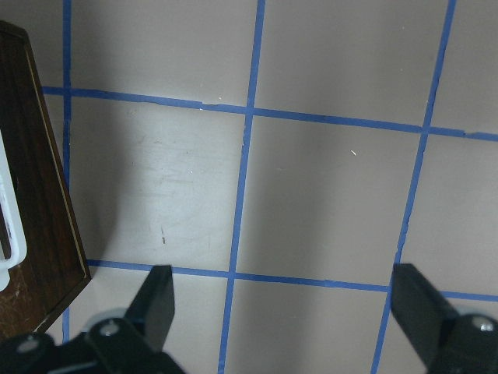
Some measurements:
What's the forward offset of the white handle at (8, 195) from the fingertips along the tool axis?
16.0 cm

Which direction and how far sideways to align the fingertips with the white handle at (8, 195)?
23.4 cm to the left

